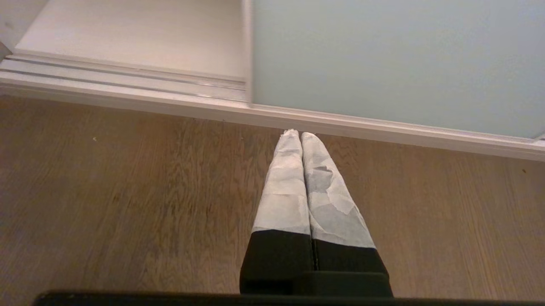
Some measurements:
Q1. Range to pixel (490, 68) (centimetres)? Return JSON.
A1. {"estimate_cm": 54.7}

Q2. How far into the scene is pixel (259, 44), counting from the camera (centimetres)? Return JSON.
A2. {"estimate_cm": 57.5}

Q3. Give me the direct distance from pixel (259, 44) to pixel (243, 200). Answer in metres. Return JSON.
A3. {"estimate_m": 0.371}

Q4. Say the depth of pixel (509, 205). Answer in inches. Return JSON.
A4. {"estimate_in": 29.6}

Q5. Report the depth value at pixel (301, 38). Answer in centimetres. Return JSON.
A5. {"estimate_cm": 54.7}

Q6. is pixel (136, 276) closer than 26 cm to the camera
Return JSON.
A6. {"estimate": false}

